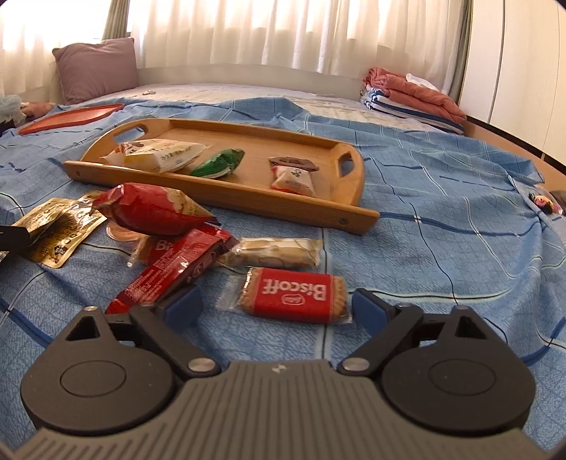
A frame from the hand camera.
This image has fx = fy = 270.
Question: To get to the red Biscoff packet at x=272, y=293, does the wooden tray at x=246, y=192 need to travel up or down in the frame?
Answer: Down.

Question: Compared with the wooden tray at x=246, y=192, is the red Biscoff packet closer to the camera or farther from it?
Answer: Closer.

